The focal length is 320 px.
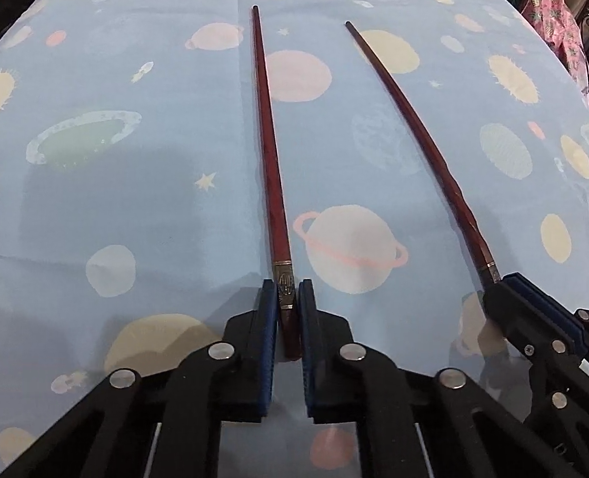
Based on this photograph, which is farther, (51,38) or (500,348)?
(51,38)

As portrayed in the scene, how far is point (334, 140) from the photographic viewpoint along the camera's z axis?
6.43 inches

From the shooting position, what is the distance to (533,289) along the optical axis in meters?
0.12

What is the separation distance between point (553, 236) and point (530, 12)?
0.93 m

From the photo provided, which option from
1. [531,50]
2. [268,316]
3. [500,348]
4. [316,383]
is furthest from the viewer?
[531,50]

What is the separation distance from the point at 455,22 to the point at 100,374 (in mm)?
391

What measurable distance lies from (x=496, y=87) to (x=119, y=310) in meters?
0.30

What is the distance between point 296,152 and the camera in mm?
158

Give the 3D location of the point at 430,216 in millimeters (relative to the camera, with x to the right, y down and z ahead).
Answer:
(69, -10, 154)

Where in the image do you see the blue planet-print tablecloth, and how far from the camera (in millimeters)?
(102, 190), 136 millimeters

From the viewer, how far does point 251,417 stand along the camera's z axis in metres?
0.07

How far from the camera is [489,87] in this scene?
8.16 inches

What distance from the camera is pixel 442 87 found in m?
0.20

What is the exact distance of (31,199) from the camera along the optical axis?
0.419 ft

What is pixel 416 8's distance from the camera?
0.790ft

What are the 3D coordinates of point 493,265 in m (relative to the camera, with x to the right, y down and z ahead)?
(0.104, 0.017, 0.147)

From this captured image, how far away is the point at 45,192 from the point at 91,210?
0.03 meters

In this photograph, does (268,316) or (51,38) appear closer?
(268,316)
